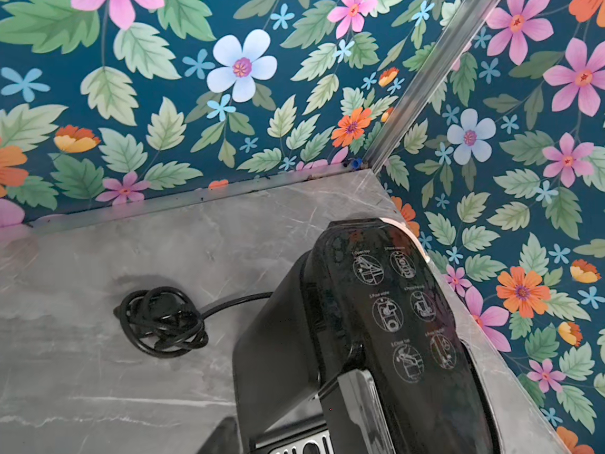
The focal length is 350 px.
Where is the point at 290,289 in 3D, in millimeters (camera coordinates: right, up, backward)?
(-8, -48, -292)

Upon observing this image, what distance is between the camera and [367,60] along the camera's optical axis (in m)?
0.52

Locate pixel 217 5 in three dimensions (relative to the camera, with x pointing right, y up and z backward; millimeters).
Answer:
(-80, 202, -360)

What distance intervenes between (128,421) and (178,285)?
5.60 inches

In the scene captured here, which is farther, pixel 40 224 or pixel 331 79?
pixel 331 79

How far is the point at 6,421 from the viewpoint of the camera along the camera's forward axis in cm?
33.0

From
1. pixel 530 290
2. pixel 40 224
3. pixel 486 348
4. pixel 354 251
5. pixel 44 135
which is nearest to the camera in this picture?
pixel 354 251

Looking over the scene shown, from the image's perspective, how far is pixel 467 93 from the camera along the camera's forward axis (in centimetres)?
57.5

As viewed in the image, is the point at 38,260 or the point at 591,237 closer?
the point at 38,260

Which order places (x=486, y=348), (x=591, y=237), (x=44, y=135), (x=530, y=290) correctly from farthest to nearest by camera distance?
1. (x=486, y=348)
2. (x=530, y=290)
3. (x=591, y=237)
4. (x=44, y=135)

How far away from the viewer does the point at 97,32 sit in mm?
333

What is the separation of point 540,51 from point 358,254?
0.45 meters

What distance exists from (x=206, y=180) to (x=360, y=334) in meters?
0.40

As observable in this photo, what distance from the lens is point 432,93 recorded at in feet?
2.04

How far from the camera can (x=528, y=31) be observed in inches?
18.84

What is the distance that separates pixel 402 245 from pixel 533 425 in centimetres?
52.1

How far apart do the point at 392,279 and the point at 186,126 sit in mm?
331

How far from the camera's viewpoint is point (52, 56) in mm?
332

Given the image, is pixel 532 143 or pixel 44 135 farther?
pixel 532 143

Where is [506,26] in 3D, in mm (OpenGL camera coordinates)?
(306, 280, -501)

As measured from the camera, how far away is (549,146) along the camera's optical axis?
1.622ft

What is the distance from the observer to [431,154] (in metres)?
0.66

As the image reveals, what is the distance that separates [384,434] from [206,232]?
369mm
